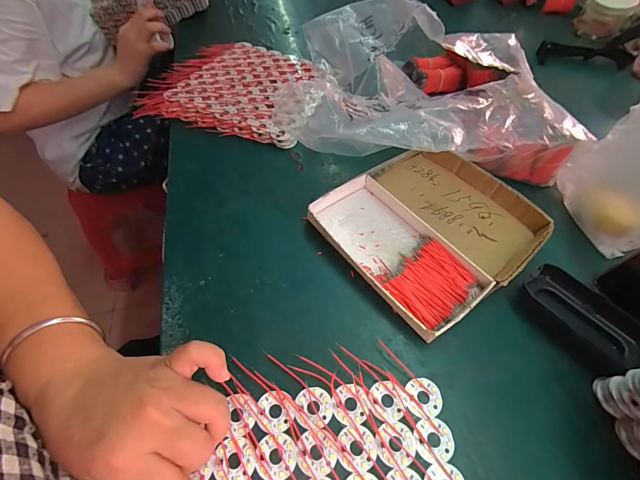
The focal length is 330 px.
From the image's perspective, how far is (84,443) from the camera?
193 mm

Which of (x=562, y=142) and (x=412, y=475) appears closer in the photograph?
(x=412, y=475)

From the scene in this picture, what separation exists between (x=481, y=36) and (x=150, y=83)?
51.3 cm

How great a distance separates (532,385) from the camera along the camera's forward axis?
287 mm

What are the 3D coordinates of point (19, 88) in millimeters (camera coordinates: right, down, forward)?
(-506, -256, 565)

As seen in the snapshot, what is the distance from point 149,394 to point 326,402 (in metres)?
0.14

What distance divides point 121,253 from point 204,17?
0.79 metres

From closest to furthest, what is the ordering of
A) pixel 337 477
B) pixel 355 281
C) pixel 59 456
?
1. pixel 59 456
2. pixel 337 477
3. pixel 355 281

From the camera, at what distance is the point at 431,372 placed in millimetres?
293

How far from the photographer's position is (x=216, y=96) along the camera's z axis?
20.07 inches

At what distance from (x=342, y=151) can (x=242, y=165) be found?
0.437 ft

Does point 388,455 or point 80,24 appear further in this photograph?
point 80,24

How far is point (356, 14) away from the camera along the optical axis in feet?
1.63

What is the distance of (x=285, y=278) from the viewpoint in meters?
0.35

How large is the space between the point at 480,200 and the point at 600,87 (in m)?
0.39

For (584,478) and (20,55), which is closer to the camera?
(584,478)

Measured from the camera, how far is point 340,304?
1.083ft

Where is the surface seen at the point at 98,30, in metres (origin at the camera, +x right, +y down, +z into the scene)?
(-0.440, -0.416, 0.665)

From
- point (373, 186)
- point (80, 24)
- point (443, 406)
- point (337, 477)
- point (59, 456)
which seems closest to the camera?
point (59, 456)

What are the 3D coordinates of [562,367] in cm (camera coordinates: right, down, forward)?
(21.7, 11.4, 29.8)

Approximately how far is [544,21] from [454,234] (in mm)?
669

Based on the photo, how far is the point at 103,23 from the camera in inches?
26.00

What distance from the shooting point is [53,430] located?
8.12 inches
